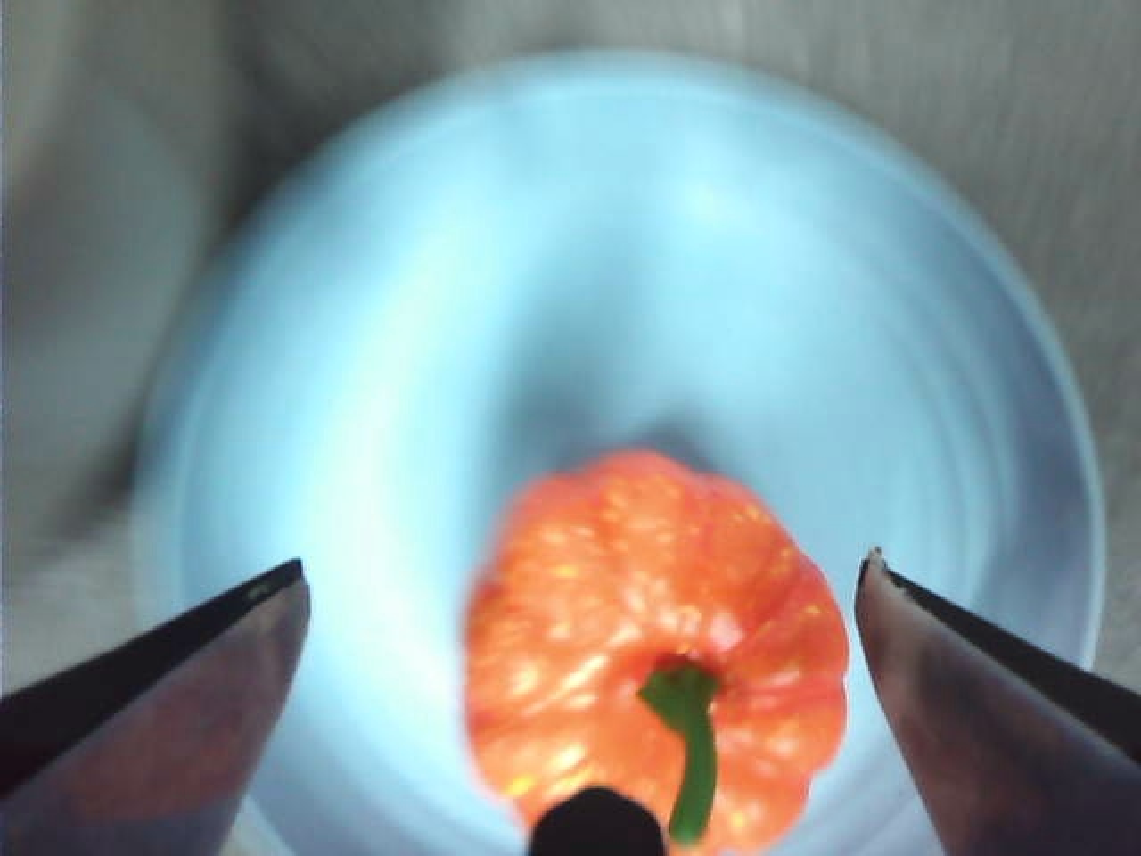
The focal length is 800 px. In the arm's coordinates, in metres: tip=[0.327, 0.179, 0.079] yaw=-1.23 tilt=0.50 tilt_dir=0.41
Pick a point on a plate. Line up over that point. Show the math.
Plate: at (557, 259)
Going straight down, the gripper lands at: (585, 578)
Gap right in the image ≈ -0.010 m
Gap up in the image ≈ 0.075 m
Image right, in the arm's axes = (cos(yaw), sin(yaw)) = (cos(-1.23), sin(-1.23)) = (0.334, -0.942)
Image up, in the arm's axes = (-sin(yaw), cos(yaw)) = (0.942, 0.334)
Move = gap right * image right + gap up * image up = -0.010 * (0.334, -0.942) + 0.075 * (0.942, 0.334) = (0.067, 0.034) m
Target = tip + move = (0.327, 0.179) + (0.067, 0.034) = (0.394, 0.213) m
Distance to move = sqrt(0.067^2 + 0.034^2) = 0.075 m
Lined up already (within 0.02 m)? 0.075 >= 0.02, so no
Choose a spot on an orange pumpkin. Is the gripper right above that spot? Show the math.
Orange pumpkin: at (655, 633)
Going straight down, the gripper lands at: (585, 578)
Gap right in the image ≈ 0.012 m
Gap up in the image ≈ -0.008 m
Image right, in the arm's axes = (cos(yaw), sin(yaw)) = (cos(-1.23), sin(-1.23)) = (0.334, -0.942)
Image up, in the arm's axes = (-sin(yaw), cos(yaw)) = (0.942, 0.334)
Move = gap right * image right + gap up * image up = 0.012 * (0.334, -0.942) + (-0.008) * (0.942, 0.334) = (-0.004, -0.014) m
Target = tip + move = (0.327, 0.179) + (-0.004, -0.014) = (0.323, 0.165) m
Distance to move = sqrt((-0.004)^2 + (-0.014)^2) = 0.015 m
Lined up (within 0.02 m)? 0.015 < 0.02, so yes
